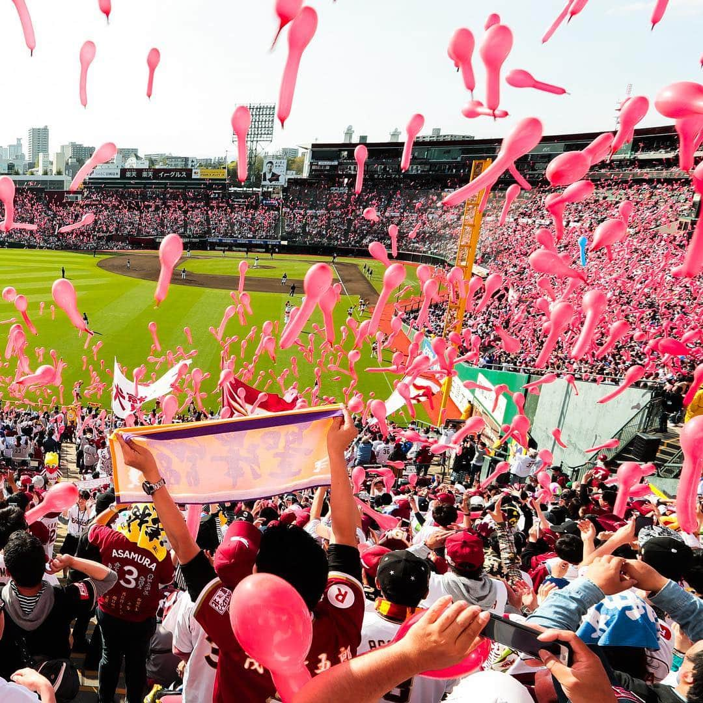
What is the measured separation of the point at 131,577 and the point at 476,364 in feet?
46.8

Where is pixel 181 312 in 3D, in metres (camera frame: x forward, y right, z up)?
(26.58, -7.82, 1.79)

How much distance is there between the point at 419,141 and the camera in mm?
44781

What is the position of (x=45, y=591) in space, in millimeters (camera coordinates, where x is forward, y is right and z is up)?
(2361, -1256, -983)

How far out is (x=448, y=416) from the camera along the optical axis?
60.2 feet

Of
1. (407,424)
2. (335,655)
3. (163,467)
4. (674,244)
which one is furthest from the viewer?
(674,244)

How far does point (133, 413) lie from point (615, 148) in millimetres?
6969

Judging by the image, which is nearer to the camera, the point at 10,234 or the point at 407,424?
the point at 407,424

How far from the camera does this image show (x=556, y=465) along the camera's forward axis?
497 inches

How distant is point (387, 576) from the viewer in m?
1.88

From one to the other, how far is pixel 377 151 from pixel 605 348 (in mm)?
40574

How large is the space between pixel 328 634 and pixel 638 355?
14.3 m

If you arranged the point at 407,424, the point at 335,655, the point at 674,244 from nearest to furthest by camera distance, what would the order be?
the point at 335,655 < the point at 407,424 < the point at 674,244

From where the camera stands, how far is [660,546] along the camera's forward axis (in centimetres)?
222

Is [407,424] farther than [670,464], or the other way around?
[407,424]

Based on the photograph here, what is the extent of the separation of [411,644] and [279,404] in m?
3.68

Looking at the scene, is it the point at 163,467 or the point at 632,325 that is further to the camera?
the point at 632,325

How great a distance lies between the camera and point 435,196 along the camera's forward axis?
43.2m

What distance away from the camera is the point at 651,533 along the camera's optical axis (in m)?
3.26

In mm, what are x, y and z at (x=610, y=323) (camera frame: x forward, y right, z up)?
(16250, 7300, 799)

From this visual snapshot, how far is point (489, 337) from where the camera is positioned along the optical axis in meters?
19.4

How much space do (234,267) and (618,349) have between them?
96.5 ft

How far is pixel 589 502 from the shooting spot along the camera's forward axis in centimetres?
607
